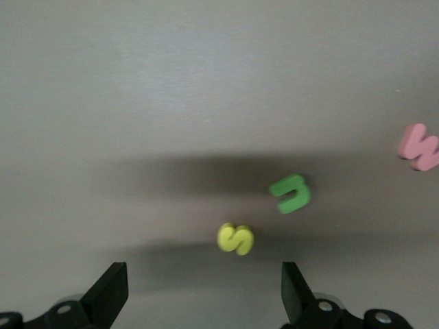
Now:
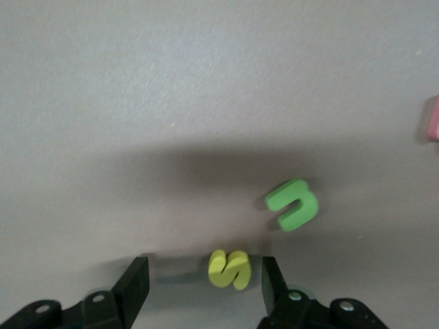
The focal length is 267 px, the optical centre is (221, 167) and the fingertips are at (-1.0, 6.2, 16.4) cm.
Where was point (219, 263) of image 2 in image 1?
[228, 232]
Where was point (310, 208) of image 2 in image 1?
[304, 197]
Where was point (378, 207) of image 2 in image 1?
[357, 203]
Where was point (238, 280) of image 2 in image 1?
[241, 247]
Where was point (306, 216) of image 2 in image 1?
[300, 204]
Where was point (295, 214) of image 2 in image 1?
[291, 201]
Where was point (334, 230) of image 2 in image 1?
[320, 217]
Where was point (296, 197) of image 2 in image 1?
[294, 188]
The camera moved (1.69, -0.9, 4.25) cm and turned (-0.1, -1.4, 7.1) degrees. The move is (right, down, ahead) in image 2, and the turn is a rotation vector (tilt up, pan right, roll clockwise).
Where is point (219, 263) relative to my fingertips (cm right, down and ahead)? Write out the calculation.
Match in image 1: (228, 232)
Lens distortion: small
Corrected for the turn = (228, 232) rotated by (0.1, 1.4, -7.1) degrees = (242, 230)
Shift in y = 230 - 263 = -33 px
Pixels from centre = 230 - 167 = 63 px
Depth = (focal length * move down - pixels from centre * move ahead) / shift = (267 * (-0.9) - 63 * 4.25) / (-33) = (-240.3 - 267.75) / (-33) = -508.05 / (-33) = 15.4 cm
Right of the camera = (x - centre x) * depth / focal length = (219 - 221) * 15.4 / 267 = -0.1 cm
Down from the camera = (y - centre y) * depth / focal length = (263 - 167) * 15.4 / 267 = 5.5 cm
From the fingertips = (right, down, depth) - fingertips = (-0.1, 5.5, 15.4) - (-1.0, 6.2, 16.4) = (0.9, -0.7, -1.0) cm
Between the fingers? yes
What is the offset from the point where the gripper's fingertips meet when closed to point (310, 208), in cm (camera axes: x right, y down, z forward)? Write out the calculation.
Match in image 1: (304, 197)
Lens distortion: small
Corrected for the turn = (304, 197) rotated by (0.1, 1.4, -7.1) degrees = (314, 186)
Shift in y = 186 - 208 = -22 px
Pixels from centre = 186 - 167 = 19 px
Depth = (focal length * move down - pixels from centre * move ahead) / shift = (267 * (-0.9) - 19 * 4.25) / (-22) = (-240.3 - 80.75) / (-22) = -321.05 / (-22) = 14.6 cm
Right of the camera = (x - centre x) * depth / focal length = (310 - 221) * 14.6 / 267 = 4.9 cm
Down from the camera = (y - centre y) * depth / focal length = (208 - 167) * 14.6 / 267 = 2.2 cm
From the fingertips = (right, down, depth) - fingertips = (4.9, 2.2, 14.6) - (-1.0, 6.2, 16.4) = (5.9, -4.0, -1.8) cm
Between the fingers? no
